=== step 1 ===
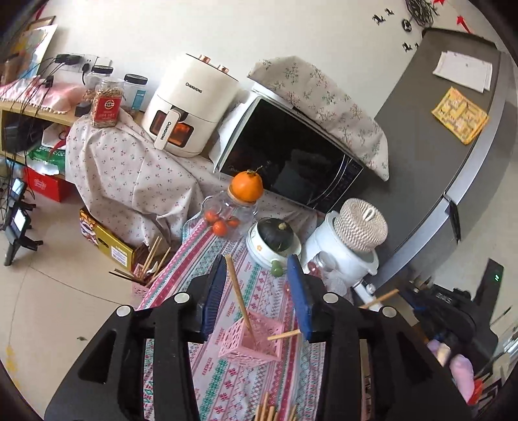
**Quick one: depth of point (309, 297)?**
approximately 8.2 cm

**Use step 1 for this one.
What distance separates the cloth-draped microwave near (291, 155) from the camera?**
approximately 59.2 cm

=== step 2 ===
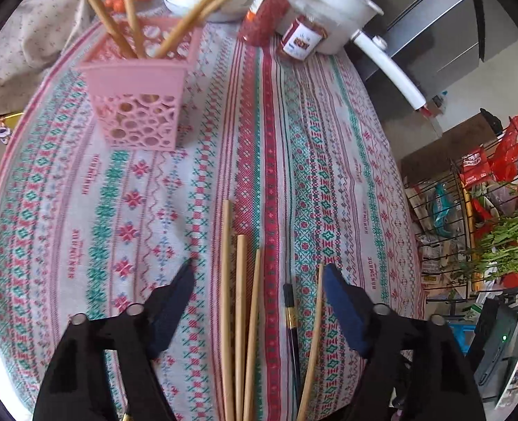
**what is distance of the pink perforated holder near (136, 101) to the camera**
approximately 11.7 cm

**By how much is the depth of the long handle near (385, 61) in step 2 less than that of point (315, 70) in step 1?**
11.8 cm

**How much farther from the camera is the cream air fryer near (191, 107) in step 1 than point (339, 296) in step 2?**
40.3 cm

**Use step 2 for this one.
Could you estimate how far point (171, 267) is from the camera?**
approximately 15.8 cm

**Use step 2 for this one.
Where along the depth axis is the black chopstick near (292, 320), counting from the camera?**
approximately 17.5 cm

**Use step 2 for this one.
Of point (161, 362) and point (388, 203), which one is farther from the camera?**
point (388, 203)

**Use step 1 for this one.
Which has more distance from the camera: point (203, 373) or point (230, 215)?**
point (230, 215)

